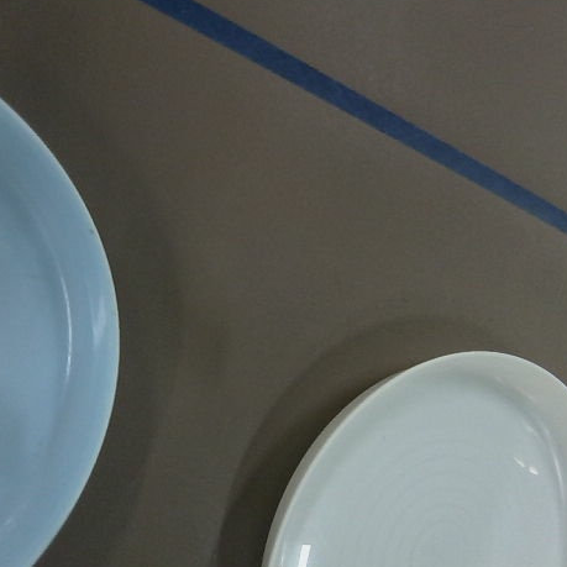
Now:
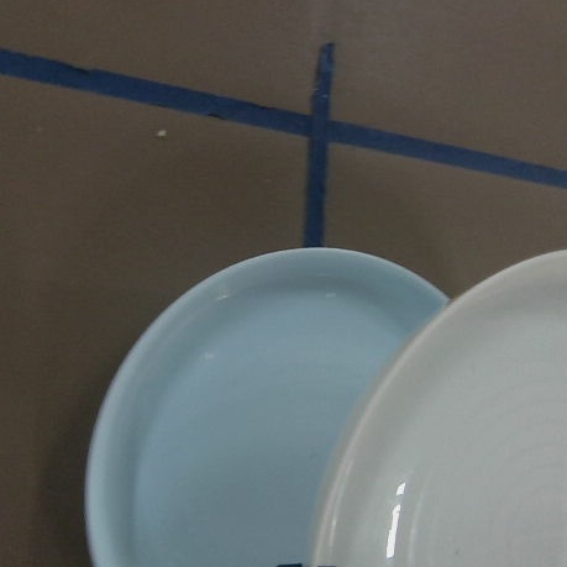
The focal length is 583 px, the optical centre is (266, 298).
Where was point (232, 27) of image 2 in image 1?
out of view
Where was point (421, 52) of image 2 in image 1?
out of view
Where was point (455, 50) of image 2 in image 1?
out of view
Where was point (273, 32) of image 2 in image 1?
out of view
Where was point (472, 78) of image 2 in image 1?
out of view
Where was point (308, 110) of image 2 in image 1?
out of view
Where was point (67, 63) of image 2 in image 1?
out of view
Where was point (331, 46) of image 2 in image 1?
out of view
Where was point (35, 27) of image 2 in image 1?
out of view
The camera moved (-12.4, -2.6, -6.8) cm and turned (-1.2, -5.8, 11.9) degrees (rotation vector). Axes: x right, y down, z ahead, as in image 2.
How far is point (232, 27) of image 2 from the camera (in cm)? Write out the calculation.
Same point in image 1: out of view, so can't triangulate
Estimated depth ≈ 23.7 cm
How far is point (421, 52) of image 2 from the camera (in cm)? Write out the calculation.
Same point in image 1: out of view, so can't triangulate
Estimated depth ≈ 26.6 cm
